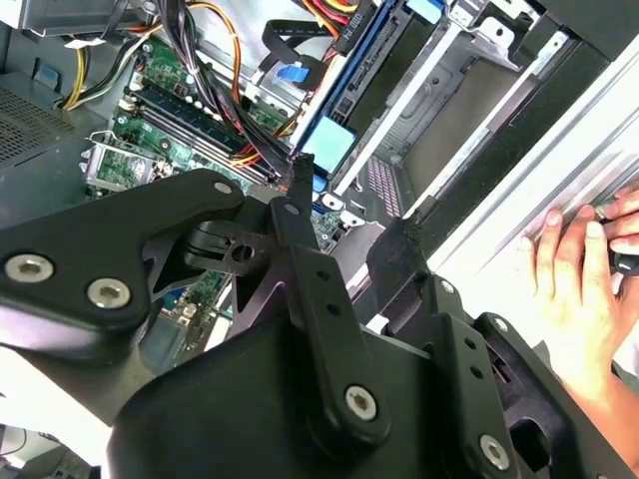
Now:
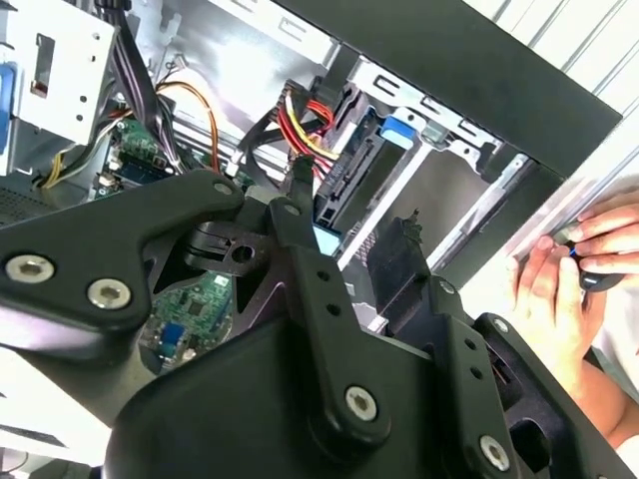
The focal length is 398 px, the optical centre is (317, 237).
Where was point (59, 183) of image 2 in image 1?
[79, 106]
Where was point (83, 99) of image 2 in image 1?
out of view
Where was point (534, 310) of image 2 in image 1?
[561, 292]
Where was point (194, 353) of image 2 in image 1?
[194, 309]
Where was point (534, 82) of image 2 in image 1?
out of view
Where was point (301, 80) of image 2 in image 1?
hidden
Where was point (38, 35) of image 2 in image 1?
out of view
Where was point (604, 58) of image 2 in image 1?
out of view
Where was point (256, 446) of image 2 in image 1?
on the gripper
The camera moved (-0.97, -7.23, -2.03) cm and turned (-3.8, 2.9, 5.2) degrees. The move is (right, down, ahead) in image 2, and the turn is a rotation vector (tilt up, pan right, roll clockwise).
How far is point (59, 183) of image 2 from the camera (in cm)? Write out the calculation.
Match in image 1: (79, 106)
Lens distortion: small
With the camera's turn undone = (79, 106) rotated by (3.8, -2.9, -5.2) degrees = (32, 96)
Parallax in y = 96 - 183 = -87 px
Pixels from centre = 96 - 237 = -141 px
Depth = (focal length · move down - pixels from centre · move ahead) / parallax = (398 · (-7.23) - (-141) · (-2.03)) / (-87) = (-2877.54 - 286.23) / (-87) = -3163.77 / (-87) = 36.4 cm
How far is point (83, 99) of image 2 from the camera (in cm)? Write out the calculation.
Match in image 1: out of view, so can't triangulate
Estimated depth ≈ 18.3 cm
